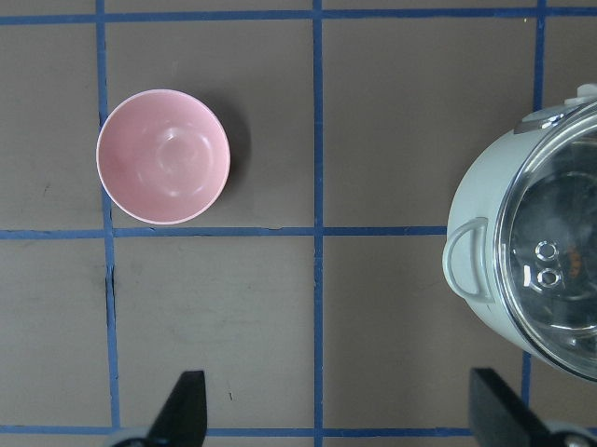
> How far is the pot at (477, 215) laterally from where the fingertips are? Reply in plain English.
To line the gripper up with the pot at (477, 215), it needs to move 15 centimeters right.
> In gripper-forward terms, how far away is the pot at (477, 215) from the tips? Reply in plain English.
For the fingertips to be even with the pot at (477, 215), the arm must advance 23 centimeters.
